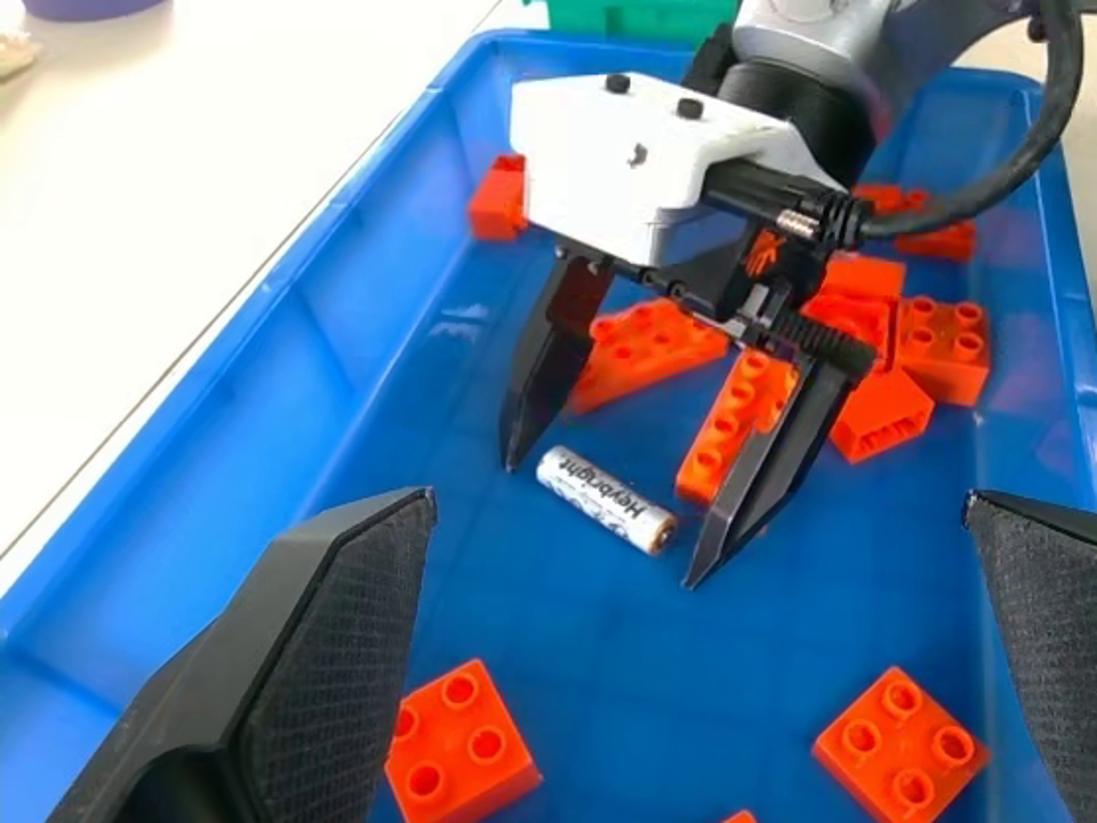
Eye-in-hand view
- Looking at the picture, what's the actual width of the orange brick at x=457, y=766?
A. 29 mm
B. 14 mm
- A. 29 mm
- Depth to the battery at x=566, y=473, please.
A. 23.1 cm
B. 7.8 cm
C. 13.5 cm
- A. 23.1 cm
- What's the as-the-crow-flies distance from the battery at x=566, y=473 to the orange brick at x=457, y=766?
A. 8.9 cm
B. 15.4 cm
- A. 8.9 cm
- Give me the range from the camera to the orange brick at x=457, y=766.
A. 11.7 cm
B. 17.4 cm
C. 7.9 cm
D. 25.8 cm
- B. 17.4 cm
